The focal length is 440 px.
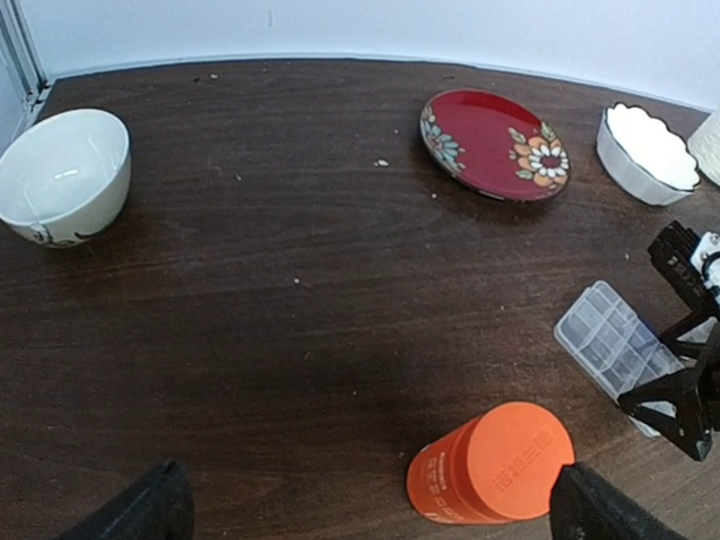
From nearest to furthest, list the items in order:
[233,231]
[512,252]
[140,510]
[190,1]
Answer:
[140,510], [233,231], [512,252], [190,1]

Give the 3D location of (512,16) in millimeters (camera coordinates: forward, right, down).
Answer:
(478, 193, -322)

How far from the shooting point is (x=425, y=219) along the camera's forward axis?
36.3 cm

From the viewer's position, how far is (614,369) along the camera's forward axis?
30.5 centimetres

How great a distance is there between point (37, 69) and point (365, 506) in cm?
59.1

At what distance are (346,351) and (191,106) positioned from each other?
11.49 inches

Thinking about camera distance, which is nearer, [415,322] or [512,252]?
[415,322]

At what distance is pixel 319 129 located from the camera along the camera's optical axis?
40.3 centimetres

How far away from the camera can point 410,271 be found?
33.3cm

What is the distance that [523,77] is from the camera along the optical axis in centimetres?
51.3

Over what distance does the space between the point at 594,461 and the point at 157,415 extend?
0.302 metres

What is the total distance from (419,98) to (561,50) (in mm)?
261

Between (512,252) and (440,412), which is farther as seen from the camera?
(512,252)

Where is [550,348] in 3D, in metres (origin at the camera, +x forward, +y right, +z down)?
(0.314, 0.146, 0.060)

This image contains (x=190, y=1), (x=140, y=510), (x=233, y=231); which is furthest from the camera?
(x=190, y=1)

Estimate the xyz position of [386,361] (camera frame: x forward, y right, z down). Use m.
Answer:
(0.294, 0.018, 0.062)

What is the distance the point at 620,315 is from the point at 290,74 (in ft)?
1.319

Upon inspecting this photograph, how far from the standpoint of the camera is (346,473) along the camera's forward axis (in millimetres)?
251

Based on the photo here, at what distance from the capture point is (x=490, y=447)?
0.166 meters

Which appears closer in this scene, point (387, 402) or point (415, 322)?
point (387, 402)

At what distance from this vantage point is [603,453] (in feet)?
0.897

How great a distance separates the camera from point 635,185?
407 millimetres

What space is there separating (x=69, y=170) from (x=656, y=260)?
43.8 centimetres
